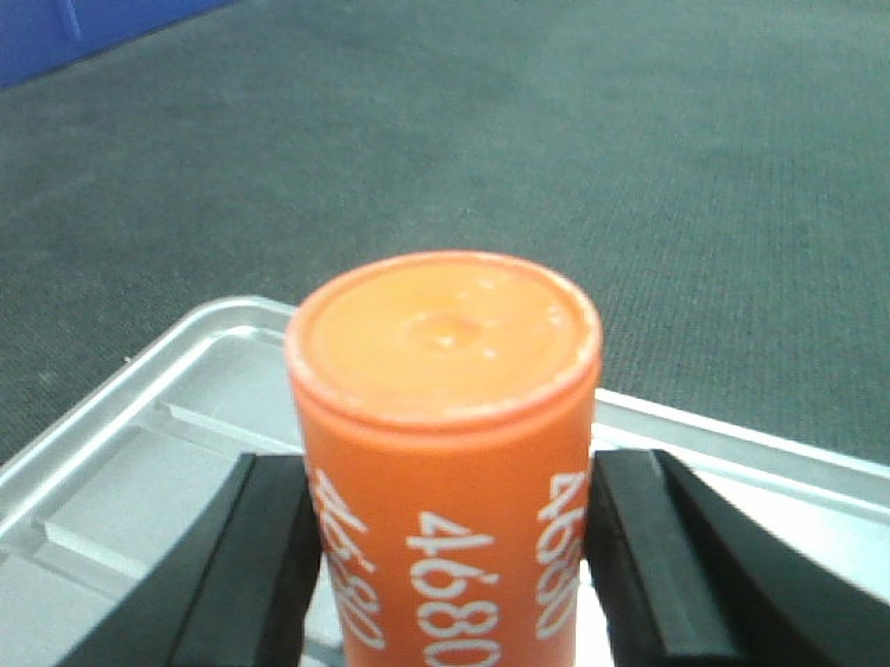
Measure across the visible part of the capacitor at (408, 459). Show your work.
Physical size ~ 3.6 cm
Edges: (303, 459), (590, 459)
Size in the image = 590 - 303 = 287 px
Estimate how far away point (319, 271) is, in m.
0.255
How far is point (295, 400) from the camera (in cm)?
8.7
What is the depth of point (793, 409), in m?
0.200
